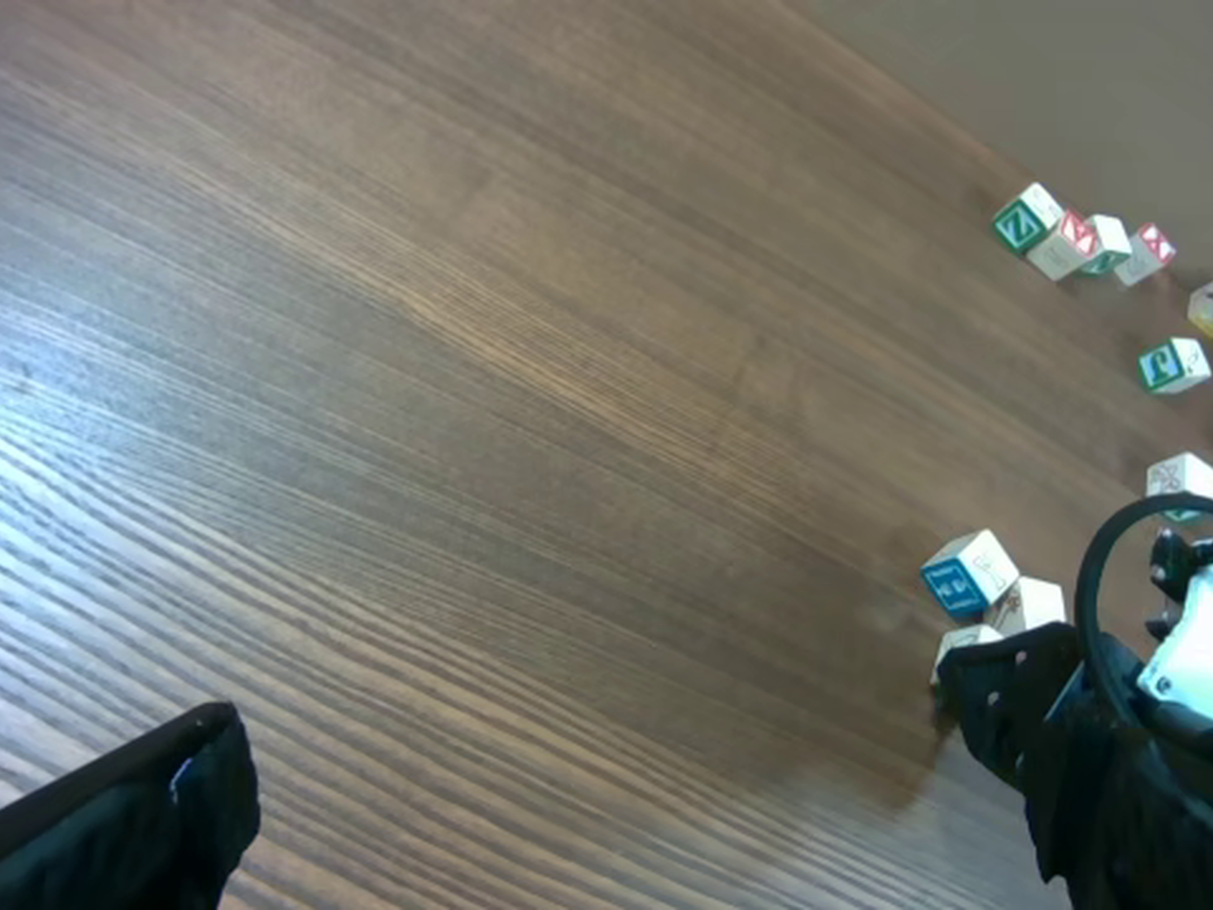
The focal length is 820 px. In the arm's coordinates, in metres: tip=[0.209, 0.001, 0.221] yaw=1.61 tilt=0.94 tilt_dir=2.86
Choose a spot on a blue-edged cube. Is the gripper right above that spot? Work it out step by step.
Blue-edged cube: pixel (969, 572)
Going straight down, the gripper lands at: (391, 791)
Error right in the image ≈ 0.258 m
Error up in the image ≈ 0.105 m
Image right, in the arm's axes = (cos(yaw), sin(yaw)) = (cos(1.61), sin(1.61)) = (-0.039, 0.999)
Image up, in the arm's axes = (-sin(yaw), cos(yaw)) = (-0.999, -0.039)
Move = error right × image right + error up × image up = 0.258 × (-0.039, 0.999) + 0.105 × (-0.999, -0.039) = (-0.115, 0.254) m
Goal = tip + move = (0.209, 0.001) + (-0.115, 0.254) = (0.094, 0.255) m
Distance to move = √((-0.115)² + 0.254²) = 0.279 m
Lined up (within 0.02 m)? 0.279 ≥ 0.02, so no
